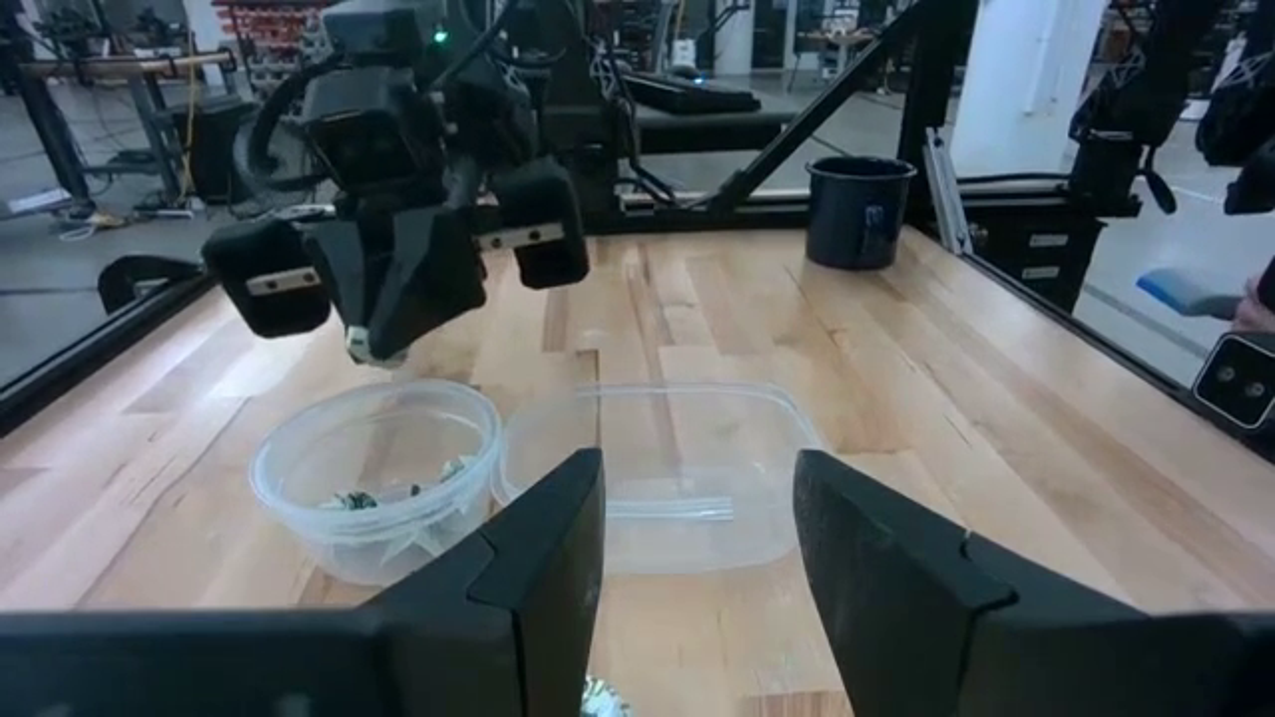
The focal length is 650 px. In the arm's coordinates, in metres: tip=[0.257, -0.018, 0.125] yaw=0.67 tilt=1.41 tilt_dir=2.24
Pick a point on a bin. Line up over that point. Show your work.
Bin: pixel (379, 469)
Going straight down, the gripper lands: below the picture
Gap right in the picture ≈ -0.175 m
Gap up in the picture ≈ 0.233 m
Picture right, in the arm's axes = (cos(yaw), sin(yaw)) = (cos(0.67), sin(0.67)) = (0.784, 0.621)
Picture up, in the arm's axes = (-sin(yaw), cos(yaw)) = (-0.621, 0.784)
Move = gap right × picture right + gap up × picture up = -0.175 × (0.784, 0.621) + 0.233 × (-0.621, 0.784) = (-0.282, 0.074) m
New position = tip + move = (0.257, -0.018) + (-0.282, 0.074) = (-0.025, 0.056) m
Length of the move = √((-0.282)² + 0.074²) = 0.292 m
Lined up already (within 0.02 m)? 0.292 ≥ 0.02, so no
